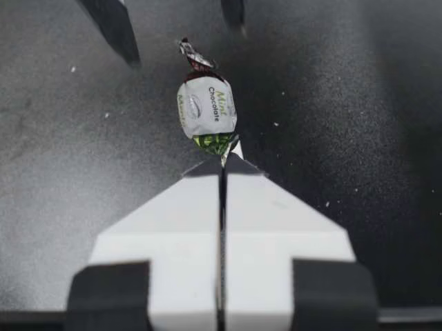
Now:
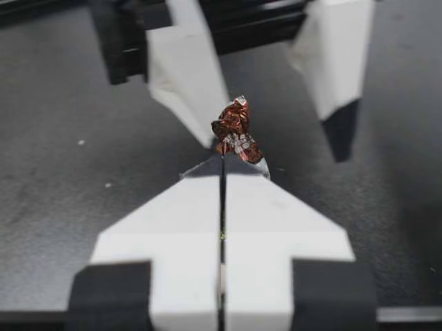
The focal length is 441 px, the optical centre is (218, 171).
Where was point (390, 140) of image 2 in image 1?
[395, 57]
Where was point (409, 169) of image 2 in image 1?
[414, 88]
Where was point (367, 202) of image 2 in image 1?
[370, 125]
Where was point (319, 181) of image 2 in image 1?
[321, 104]
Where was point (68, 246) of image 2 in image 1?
[75, 179]
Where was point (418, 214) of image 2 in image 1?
[420, 136]
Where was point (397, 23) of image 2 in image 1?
out of view
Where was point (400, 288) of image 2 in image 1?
[399, 210]
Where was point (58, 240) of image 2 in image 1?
[64, 173]
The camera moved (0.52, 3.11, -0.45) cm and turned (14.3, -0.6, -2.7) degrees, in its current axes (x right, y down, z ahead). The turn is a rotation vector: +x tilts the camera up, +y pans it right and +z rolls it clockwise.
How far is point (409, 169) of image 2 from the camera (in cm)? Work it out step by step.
Match in image 1: (414, 88)
Lens distortion: small
Corrected for the turn = (414, 88) rotated by (-14.3, 0.6, 2.7) degrees = (418, 208)
Parallax in y = 208 − 169 = 39 px
Pixels from centre = 208 − 171 = 37 px
Depth = (focal length × move down − pixels from centre × move ahead) ÷ parallax = (441 × 3.11 − 37 × (-0.45)) ÷ 39 = (1371.51 − (-16.65)) ÷ 39 = 1388.16 ÷ 39 = 35.6 cm
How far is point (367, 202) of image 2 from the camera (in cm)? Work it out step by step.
Match in image 1: (370, 125)
Lens distortion: small
Corrected for the turn = (370, 125) rotated by (-14.3, 0.6, 2.7) degrees = (376, 243)
Parallax in y = 243 − 202 = 41 px
Pixels from centre = 243 − 171 = 72 px
Depth = (focal length × move down − pixels from centre × move ahead) ÷ parallax = (441 × 3.11 − 72 × (-0.45)) ÷ 41 = (1371.51 − (-32.4)) ÷ 41 = 1403.91 ÷ 41 = 34.2 cm
